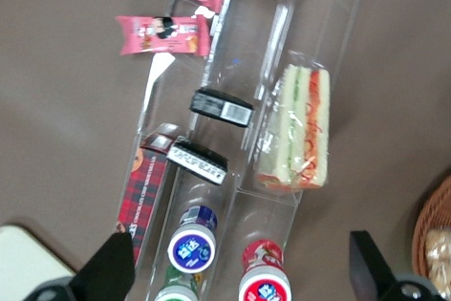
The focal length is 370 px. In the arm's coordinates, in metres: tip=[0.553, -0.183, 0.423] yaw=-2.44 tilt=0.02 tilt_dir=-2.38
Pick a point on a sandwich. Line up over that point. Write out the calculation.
Sandwich: pixel (297, 128)
Spot straight below the gripper: (256, 108)
Offset right in the picture ≈ 0.044 m
Offset up in the picture ≈ 0.005 m, after correcting for the viewing angle (in raw pixels, the point is below the landing spot)
Picture right, in the arm's axes = (cos(yaw), sin(yaw)) = (cos(-2.44), sin(-2.44)) = (-0.764, -0.645)
Picture up, in the arm's axes = (-sin(yaw), cos(yaw)) = (0.645, -0.764)
Move = offset right * picture right + offset up * picture up = 0.044 * (-0.764, -0.645) + 0.005 * (0.645, -0.764) = (-0.030, -0.032) m
New position = tip + move = (0.553, -0.183) + (-0.030, -0.032) = (0.523, -0.215) m
Distance to move = sqrt((-0.030)^2 + (-0.032)^2) = 0.044 m
Lined up before moving (within 0.02 m)? 0.044 >= 0.02, so no
